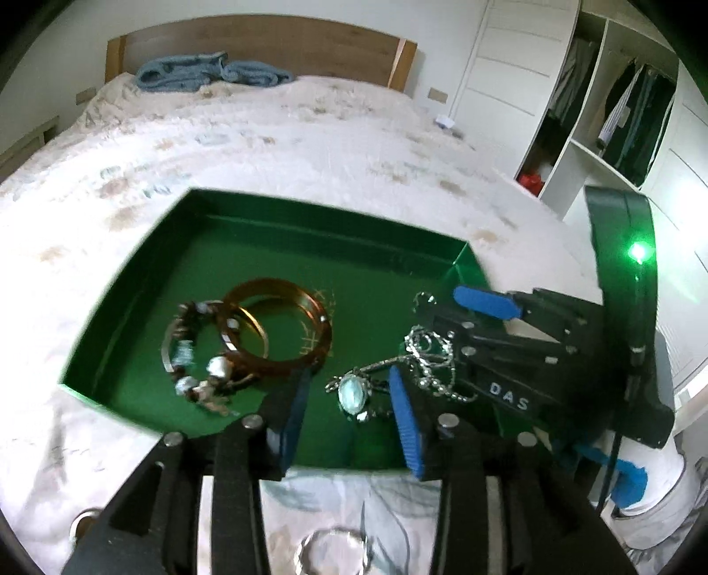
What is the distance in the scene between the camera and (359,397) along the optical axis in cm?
14.6

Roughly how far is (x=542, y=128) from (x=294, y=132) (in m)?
1.459

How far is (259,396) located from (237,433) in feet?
0.275

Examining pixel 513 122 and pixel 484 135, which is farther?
pixel 484 135

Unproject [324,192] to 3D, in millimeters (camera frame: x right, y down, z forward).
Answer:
(-34, -134, 327)

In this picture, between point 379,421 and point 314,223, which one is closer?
point 379,421

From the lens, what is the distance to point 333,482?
4.94 inches

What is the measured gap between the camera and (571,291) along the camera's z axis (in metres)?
0.326

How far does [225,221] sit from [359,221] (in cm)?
13.6

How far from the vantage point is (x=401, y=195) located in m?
0.373

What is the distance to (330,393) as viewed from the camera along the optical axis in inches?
6.39

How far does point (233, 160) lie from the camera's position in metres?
0.355

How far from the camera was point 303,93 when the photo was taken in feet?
2.932

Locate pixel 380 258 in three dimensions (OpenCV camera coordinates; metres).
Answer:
(0.030, -0.039, 0.265)

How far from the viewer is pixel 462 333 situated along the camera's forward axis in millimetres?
141

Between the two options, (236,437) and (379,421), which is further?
(379,421)

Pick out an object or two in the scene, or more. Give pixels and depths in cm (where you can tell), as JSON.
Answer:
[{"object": "open wardrobe", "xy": [620, 115]}, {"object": "blue towel", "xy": [208, 73]}, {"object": "amber bangle", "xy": [283, 327]}, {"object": "silver chain", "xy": [429, 354]}, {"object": "beaded bracelet", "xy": [190, 354]}, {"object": "green tray", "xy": [275, 221], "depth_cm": 25.7}]

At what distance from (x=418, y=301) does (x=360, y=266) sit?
6.2 cm
